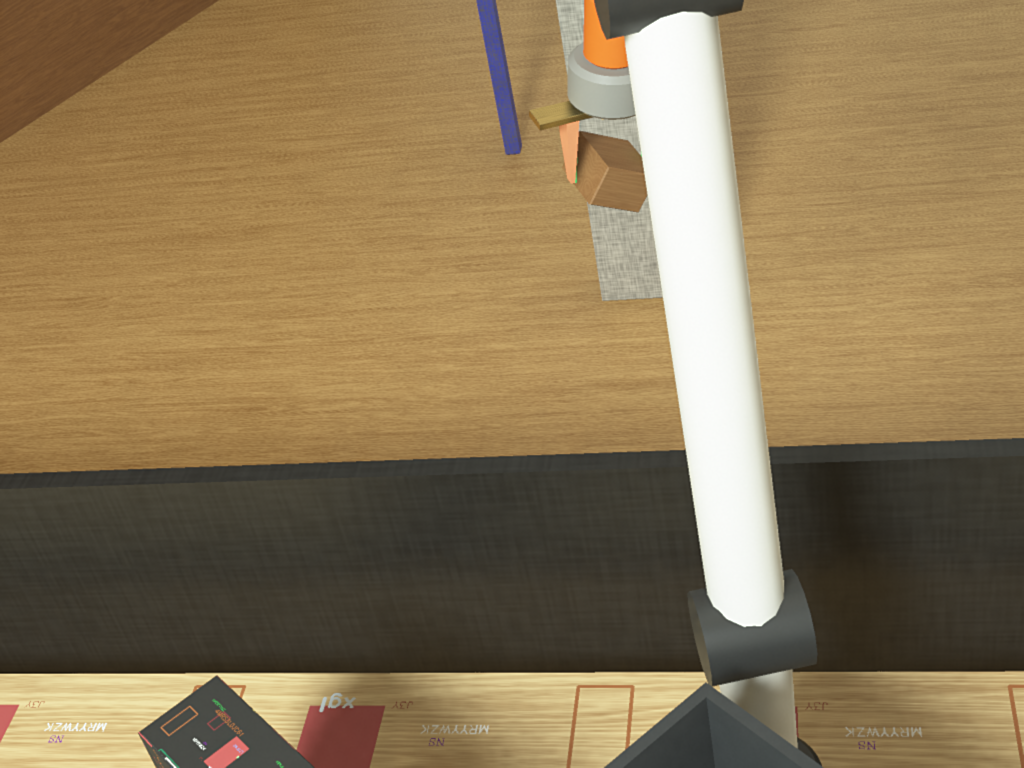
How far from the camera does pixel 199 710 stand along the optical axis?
91.1cm

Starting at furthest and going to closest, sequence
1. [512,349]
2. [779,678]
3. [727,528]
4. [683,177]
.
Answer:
[512,349] > [779,678] > [727,528] > [683,177]

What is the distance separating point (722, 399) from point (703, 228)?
0.344 ft

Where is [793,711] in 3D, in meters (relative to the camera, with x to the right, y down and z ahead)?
(0.187, 0.218, 0.943)

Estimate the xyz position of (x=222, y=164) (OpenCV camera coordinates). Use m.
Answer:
(-0.676, -0.512, 3.309)

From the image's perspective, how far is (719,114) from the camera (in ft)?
2.380

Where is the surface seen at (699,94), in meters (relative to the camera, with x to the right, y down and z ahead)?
(0.094, -0.146, 0.714)

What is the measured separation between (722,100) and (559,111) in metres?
0.388

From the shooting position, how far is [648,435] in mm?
2299

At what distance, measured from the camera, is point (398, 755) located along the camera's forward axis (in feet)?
3.617

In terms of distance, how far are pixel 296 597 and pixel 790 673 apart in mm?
501

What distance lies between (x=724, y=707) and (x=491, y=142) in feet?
8.119

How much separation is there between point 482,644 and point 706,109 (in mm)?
668

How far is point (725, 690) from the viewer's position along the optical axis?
924mm

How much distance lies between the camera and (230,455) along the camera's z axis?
2440 mm

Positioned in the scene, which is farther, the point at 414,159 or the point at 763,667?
the point at 414,159

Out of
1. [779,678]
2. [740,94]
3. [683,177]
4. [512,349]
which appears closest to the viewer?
[683,177]

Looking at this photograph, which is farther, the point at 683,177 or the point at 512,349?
the point at 512,349

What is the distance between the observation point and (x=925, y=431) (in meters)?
2.197

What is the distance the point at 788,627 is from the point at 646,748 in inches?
5.15

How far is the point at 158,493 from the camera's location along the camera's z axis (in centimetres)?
119.4

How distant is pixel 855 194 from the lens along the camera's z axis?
275.9 cm
